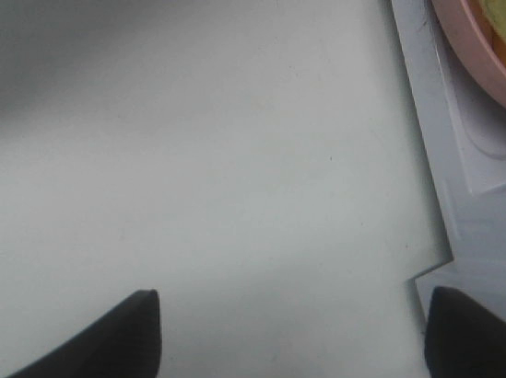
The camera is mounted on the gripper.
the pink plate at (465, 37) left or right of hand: Right.
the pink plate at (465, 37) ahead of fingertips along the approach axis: 15.5 cm.
